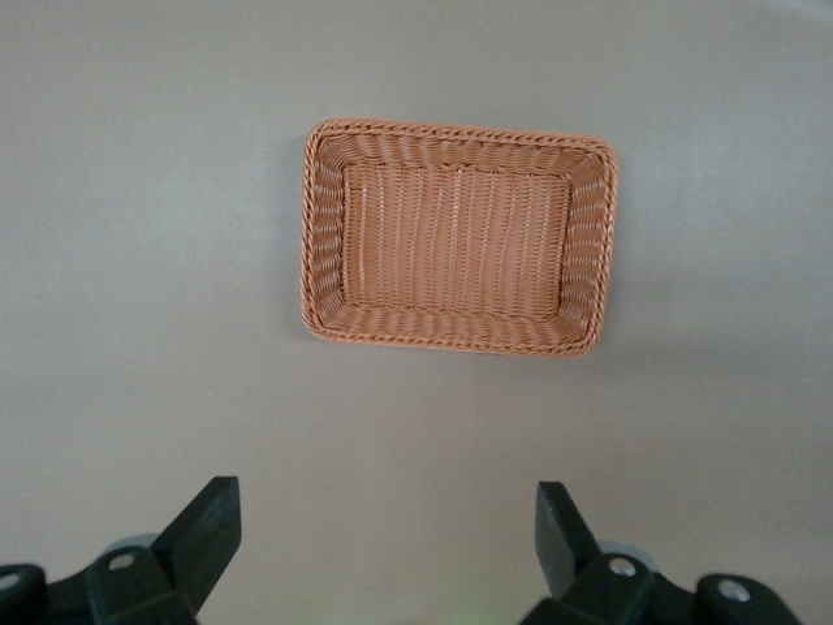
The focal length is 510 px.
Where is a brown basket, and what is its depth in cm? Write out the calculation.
Position in the image: (456, 237)
Edges: (302, 226), (611, 250)
Span in the image = √((611 - 302)² + (250 - 226)²) = 310 px
Real span ≈ 34.2 cm
Depth = focal length × real span / span in the image = 510 × 34.2 / 310 = 56.3 cm
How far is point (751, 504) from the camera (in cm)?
66.2
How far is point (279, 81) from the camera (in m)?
0.59
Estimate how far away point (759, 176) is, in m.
0.60
